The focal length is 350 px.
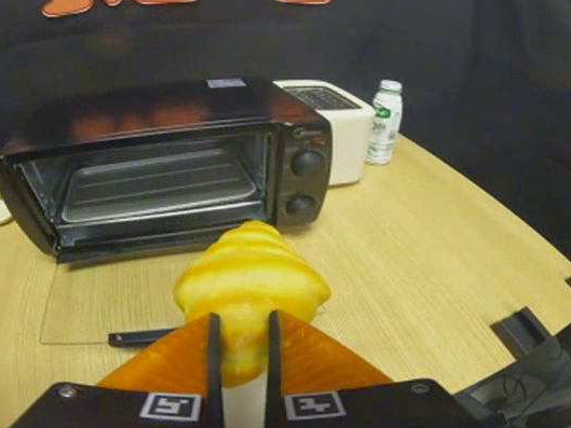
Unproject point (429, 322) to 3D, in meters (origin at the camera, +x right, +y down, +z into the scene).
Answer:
(0.160, 0.137, 0.350)

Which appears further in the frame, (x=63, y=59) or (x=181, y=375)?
(x=63, y=59)

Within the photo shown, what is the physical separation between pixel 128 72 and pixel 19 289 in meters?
0.648

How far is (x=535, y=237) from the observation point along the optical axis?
1.555 feet

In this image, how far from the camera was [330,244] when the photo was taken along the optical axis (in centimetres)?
45.4

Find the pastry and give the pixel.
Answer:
[252, 284]

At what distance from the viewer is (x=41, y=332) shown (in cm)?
29.2

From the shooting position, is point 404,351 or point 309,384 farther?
point 404,351

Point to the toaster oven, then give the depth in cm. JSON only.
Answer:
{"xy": [164, 166], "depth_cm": 47.8}

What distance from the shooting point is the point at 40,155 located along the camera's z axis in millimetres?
278

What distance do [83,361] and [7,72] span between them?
2.704 feet

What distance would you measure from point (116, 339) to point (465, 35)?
1.244m

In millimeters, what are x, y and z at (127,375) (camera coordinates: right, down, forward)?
(-46, 58, 90)

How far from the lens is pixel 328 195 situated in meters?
0.553

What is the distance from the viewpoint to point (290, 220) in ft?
1.431

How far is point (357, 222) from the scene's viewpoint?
49.8cm

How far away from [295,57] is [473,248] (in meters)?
0.694

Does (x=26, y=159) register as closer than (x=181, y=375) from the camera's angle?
No

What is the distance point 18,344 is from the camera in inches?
10.70
